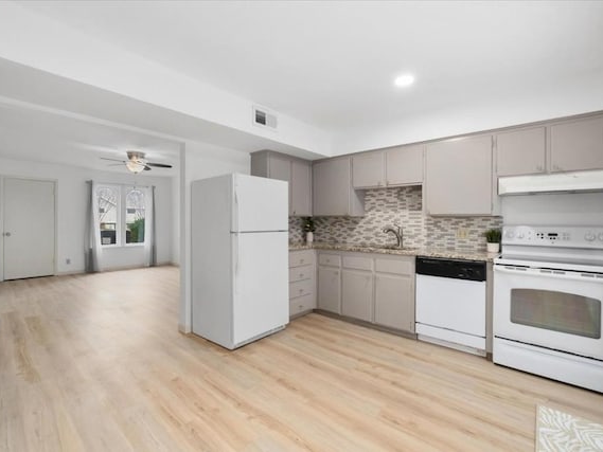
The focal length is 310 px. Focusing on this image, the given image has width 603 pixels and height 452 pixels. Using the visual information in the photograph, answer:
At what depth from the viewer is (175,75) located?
2575 millimetres

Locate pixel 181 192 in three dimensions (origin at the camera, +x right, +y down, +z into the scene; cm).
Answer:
(-137, -39, 352)

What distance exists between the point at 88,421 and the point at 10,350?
1762 mm

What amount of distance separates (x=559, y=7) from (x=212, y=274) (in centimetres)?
336

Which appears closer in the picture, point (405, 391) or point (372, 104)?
point (405, 391)

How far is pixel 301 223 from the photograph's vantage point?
4786mm

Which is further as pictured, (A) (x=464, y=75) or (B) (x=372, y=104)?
(B) (x=372, y=104)

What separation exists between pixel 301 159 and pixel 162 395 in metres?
3.30

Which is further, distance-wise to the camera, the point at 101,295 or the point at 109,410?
the point at 101,295

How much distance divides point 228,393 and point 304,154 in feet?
9.75

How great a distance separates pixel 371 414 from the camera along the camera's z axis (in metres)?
2.08

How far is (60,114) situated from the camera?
2.55m

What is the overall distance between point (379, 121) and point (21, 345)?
182 inches

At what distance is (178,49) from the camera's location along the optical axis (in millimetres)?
2250

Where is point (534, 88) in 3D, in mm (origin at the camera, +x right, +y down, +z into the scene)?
(2135, -1264, 2875)

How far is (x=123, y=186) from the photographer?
768 centimetres

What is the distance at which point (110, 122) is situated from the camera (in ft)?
9.29

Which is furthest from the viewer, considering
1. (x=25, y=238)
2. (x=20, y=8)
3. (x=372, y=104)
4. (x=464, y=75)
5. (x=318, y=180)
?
(x=25, y=238)

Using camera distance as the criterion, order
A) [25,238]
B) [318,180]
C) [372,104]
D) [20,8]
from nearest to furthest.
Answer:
[20,8]
[372,104]
[318,180]
[25,238]

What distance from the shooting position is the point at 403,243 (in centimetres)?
396

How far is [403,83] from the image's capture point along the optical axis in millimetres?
2799

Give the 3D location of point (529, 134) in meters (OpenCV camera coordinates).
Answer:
(2.12, -0.85, 2.91)

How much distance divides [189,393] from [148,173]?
22.7 ft
